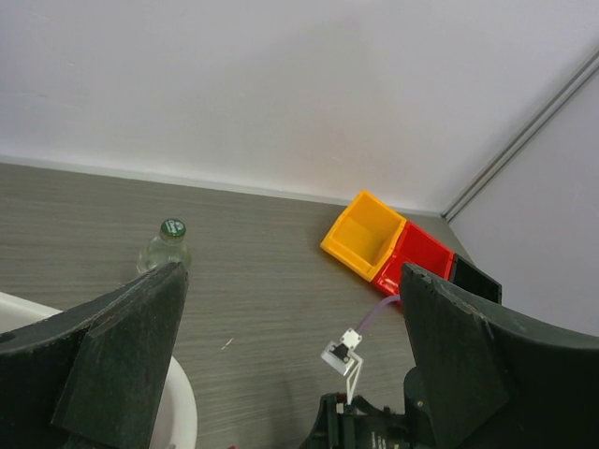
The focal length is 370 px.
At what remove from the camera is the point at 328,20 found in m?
0.587

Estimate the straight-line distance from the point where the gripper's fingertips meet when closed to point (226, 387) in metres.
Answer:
0.395

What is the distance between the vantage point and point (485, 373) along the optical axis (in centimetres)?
8.3

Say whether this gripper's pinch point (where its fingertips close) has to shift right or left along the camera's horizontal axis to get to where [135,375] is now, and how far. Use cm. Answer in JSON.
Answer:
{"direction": "left", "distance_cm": 4.3}

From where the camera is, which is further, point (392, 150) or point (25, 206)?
point (392, 150)

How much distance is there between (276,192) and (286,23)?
1.147ft

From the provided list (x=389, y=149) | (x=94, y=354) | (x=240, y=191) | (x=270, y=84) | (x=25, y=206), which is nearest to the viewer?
(x=94, y=354)

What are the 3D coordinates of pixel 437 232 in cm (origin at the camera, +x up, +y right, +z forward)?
(-1.6, 36.9, 98.8)

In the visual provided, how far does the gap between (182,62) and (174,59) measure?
1.2cm

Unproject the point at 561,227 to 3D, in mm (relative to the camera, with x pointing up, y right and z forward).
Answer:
(-3, 580, 808)

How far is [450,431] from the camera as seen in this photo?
0.332 ft

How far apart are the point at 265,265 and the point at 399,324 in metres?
0.274

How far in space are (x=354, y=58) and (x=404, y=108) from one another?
0.173m

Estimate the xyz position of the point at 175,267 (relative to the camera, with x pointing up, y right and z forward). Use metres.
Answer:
(-0.015, -0.047, 0.137)

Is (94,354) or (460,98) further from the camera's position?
(460,98)

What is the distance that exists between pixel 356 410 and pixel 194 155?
1.750 ft

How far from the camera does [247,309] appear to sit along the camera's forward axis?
57.5 centimetres

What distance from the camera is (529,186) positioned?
0.882m

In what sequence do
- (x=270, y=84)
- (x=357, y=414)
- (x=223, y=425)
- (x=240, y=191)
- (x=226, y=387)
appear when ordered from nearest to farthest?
(x=357, y=414) < (x=223, y=425) < (x=226, y=387) < (x=270, y=84) < (x=240, y=191)

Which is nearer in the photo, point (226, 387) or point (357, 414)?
point (357, 414)

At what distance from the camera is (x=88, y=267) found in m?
0.514

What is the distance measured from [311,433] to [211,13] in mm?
570

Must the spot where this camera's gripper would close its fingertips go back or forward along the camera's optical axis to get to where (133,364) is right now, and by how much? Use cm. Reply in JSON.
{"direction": "back", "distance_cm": 4.8}

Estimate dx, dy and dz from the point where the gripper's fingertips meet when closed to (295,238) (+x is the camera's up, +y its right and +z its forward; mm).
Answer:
(-5, -7, 582)

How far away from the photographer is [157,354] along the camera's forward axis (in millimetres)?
118

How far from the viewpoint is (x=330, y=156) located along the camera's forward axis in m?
0.805

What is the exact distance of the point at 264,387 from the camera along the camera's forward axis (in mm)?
501
